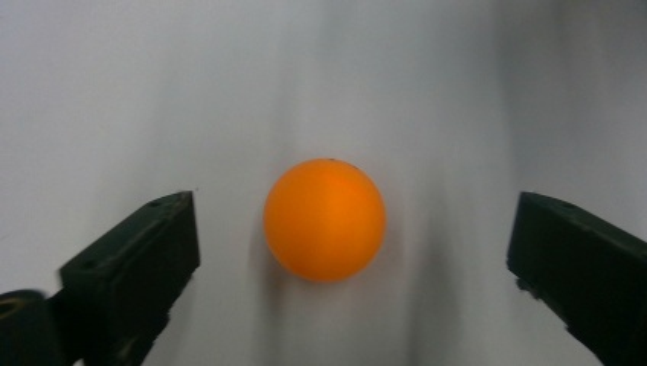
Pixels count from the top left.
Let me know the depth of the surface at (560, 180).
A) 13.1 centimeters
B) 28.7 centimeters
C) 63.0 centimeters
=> A)
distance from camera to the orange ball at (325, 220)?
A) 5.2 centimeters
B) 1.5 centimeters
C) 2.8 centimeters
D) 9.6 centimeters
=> D)
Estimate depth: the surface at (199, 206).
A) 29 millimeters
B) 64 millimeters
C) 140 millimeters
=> C)
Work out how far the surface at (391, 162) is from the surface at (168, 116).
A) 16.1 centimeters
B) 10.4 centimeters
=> B)
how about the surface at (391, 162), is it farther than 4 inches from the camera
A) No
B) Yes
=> B)
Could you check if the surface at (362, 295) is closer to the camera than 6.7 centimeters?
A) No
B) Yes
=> A)
